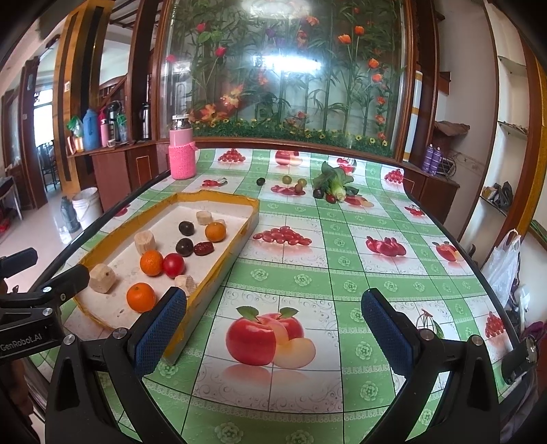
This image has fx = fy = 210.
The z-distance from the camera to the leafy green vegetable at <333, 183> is 0.502 m.
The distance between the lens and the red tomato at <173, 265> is 0.239 m.
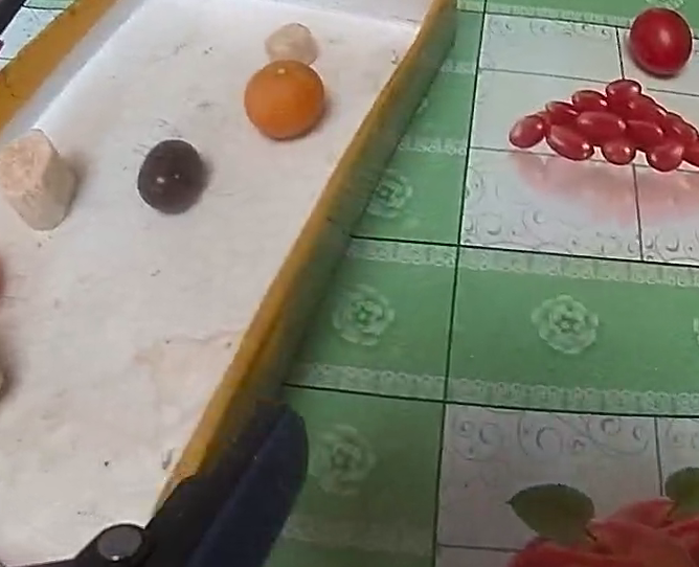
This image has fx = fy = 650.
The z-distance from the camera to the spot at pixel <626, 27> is 0.281 m.
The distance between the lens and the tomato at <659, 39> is 0.244 m.
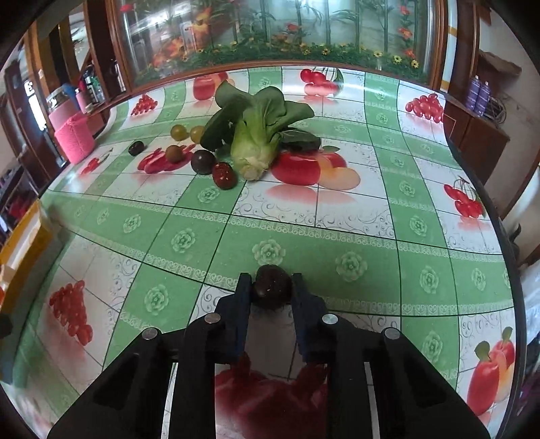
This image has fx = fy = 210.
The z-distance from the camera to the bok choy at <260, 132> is 0.179 m.
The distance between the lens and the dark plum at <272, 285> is 0.108 m.
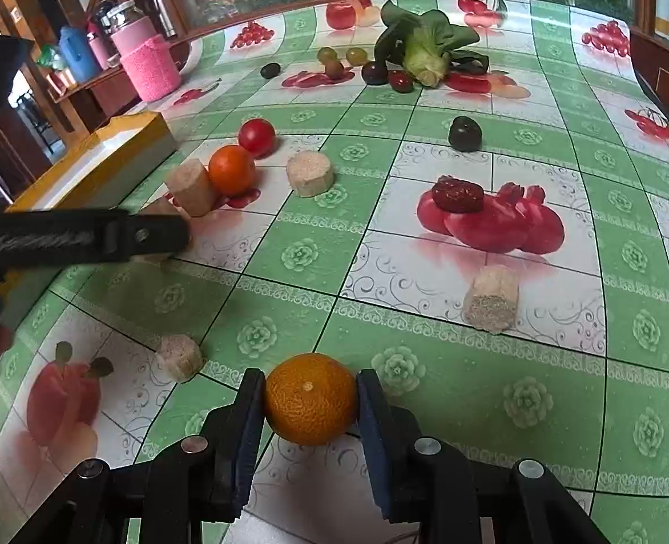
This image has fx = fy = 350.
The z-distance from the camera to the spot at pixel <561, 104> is 0.255 m.
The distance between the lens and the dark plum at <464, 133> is 0.213 m.
